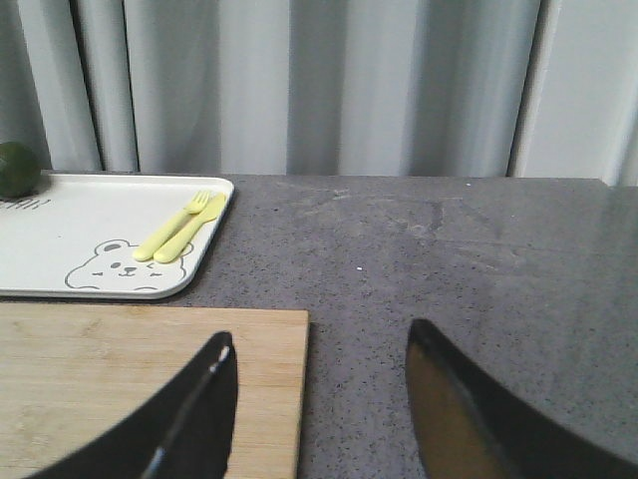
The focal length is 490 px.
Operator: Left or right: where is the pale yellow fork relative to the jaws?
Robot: Left!
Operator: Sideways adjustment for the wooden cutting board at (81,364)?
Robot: Estimate: 6.9 inches left.
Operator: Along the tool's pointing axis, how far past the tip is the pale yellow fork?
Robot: Approx. 14.5 inches.
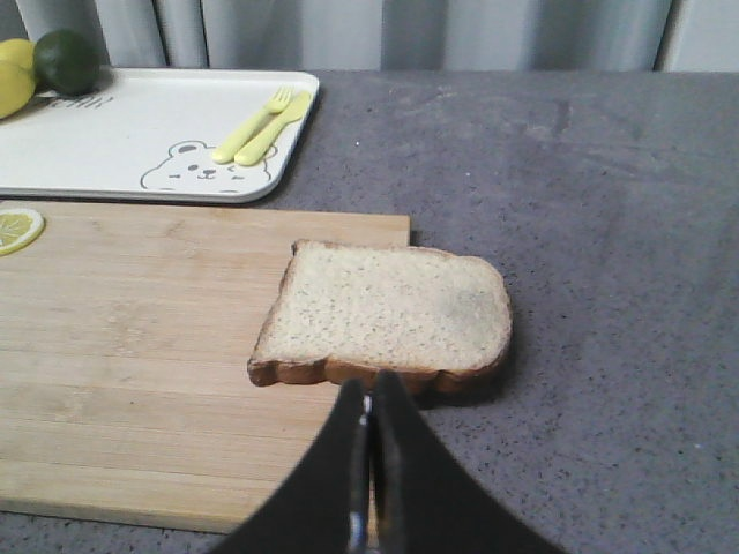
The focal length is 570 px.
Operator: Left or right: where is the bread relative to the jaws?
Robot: Right!
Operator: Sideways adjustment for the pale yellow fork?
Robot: Estimate: 5.3 inches left.
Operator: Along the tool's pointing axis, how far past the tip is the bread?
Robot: Approx. 7.6 inches.
